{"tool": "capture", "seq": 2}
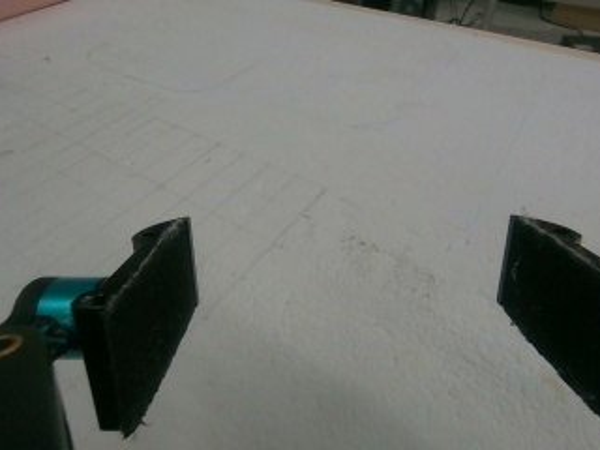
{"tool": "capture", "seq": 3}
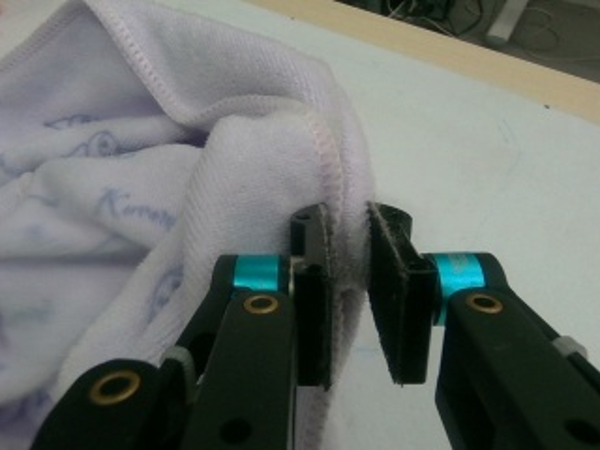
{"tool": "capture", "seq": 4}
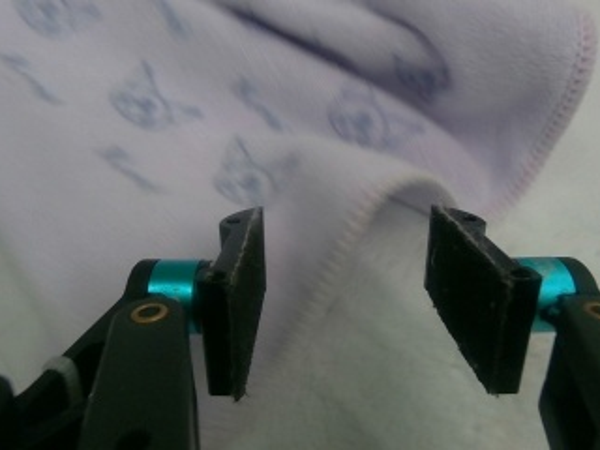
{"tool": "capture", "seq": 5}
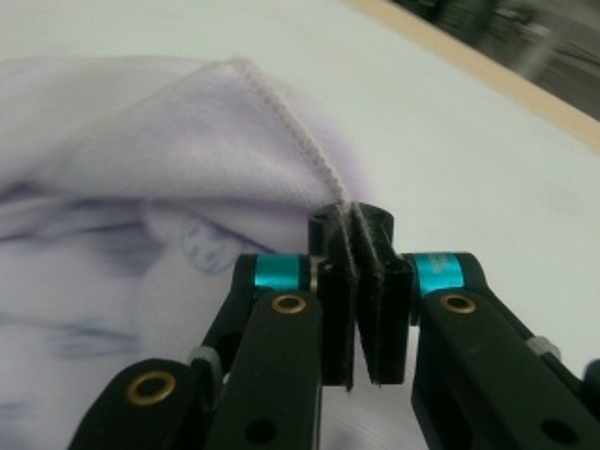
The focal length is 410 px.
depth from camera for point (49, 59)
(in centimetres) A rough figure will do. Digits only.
24
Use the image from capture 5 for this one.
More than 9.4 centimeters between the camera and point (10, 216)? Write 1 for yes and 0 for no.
1
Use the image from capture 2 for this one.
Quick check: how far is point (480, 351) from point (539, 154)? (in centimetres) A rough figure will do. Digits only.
15
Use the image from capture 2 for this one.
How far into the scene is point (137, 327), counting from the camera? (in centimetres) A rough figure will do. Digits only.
7
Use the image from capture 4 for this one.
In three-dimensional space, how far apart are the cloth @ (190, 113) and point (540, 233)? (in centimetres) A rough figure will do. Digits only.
13
